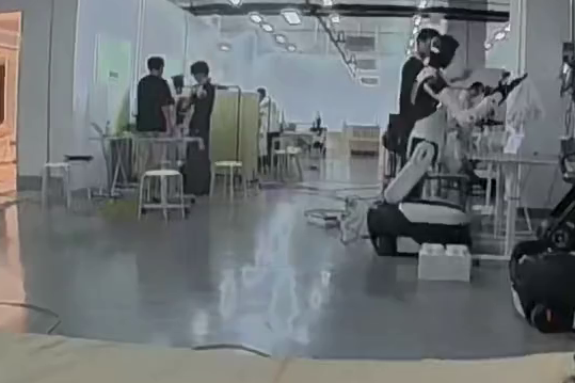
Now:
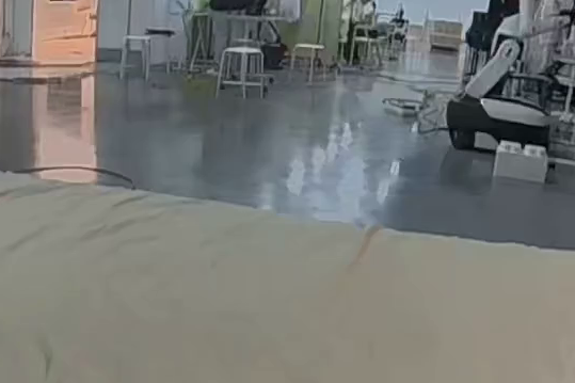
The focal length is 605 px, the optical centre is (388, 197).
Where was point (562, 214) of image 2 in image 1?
[489, 311]
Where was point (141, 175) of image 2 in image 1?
[67, 307]
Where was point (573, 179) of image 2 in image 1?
[497, 274]
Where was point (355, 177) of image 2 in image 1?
[286, 293]
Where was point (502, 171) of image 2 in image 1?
[427, 274]
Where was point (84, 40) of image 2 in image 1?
[6, 167]
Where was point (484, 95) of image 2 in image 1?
[403, 199]
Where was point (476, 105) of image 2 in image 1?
[395, 210]
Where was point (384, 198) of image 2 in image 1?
[317, 311]
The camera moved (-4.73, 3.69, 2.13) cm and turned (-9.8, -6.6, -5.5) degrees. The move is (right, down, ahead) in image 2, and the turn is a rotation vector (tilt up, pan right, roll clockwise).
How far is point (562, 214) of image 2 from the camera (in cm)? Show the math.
Same point in image 1: (489, 311)
Lens distortion: small
Corrected for the turn = (489, 311) rotated by (9.8, 6.6, 5.5) degrees = (553, 220)
Shift in x = 553 − 562 = -9 px, too small to triangulate
Estimated depth ≈ 296.2 cm
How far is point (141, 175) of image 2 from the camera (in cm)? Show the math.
Same point in image 1: (67, 307)
Lens distortion: too large to triangulate
Estimated depth ≈ 292.3 cm
